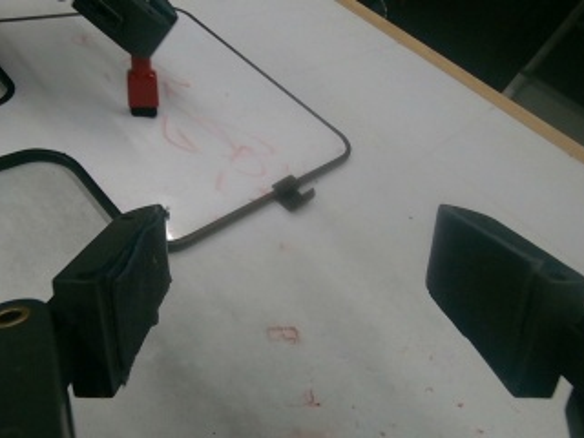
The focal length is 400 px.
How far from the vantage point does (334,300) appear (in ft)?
0.628

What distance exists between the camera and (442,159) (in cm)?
30.9

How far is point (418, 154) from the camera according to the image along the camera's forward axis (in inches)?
11.90

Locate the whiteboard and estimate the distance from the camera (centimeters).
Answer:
(247, 101), 26.9 centimeters

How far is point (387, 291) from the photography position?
20.6 cm

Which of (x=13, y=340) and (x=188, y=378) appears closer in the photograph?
(x=13, y=340)

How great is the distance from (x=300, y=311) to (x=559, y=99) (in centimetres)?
171.8

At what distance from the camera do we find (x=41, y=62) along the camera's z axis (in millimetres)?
225

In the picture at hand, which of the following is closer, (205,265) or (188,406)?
(188,406)

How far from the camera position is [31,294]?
14.4 cm

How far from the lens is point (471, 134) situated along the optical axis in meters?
0.352

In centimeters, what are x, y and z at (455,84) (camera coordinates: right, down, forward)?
(16.4, -13.6, 41.0)

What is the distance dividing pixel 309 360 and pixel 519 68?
1749 mm

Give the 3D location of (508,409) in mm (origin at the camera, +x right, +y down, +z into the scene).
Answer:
(98, 87, 186)

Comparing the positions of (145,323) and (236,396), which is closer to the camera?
(145,323)

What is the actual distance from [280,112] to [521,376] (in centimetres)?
22.9

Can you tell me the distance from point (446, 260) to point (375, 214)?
0.145 m

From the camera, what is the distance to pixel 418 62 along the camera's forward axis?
0.417 metres
